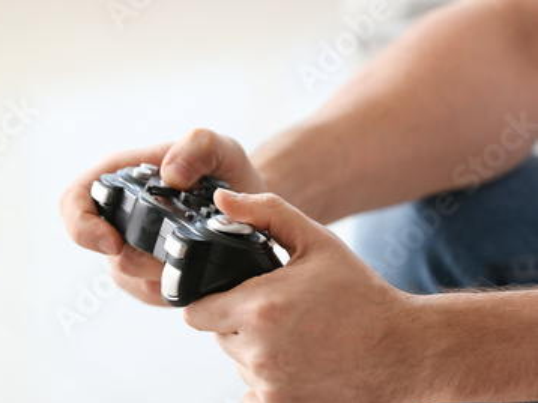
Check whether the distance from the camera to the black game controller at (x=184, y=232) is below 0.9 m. Yes
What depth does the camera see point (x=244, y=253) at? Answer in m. 0.690 m
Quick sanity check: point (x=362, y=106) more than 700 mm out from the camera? Yes
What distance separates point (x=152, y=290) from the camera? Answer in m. 0.881 m
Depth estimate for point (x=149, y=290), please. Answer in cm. 88.2 cm
